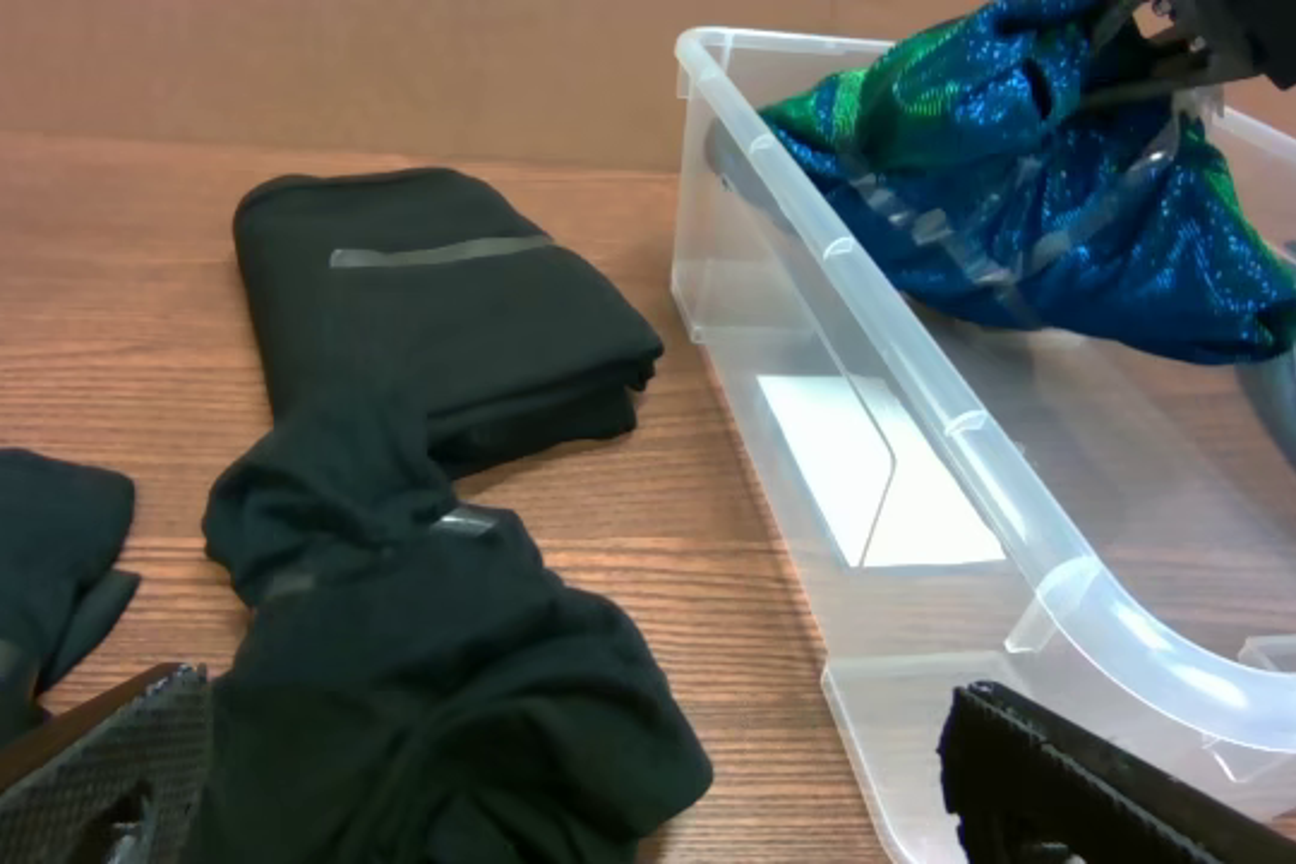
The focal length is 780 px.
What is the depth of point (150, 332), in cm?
38.3
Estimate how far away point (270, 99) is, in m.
0.542
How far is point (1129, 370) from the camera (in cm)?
45.1
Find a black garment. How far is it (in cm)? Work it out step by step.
Location: (498, 332)
Opposite edges: (257, 331), (634, 310)
Apparent span = sqrt((634 - 257)^2 + (331 - 310)^2) = 378 px
Real span: about 17.0 cm
Distance from the camera = focal length * real span / apparent span = 780 * 17.0 / 378 = 35.1 cm
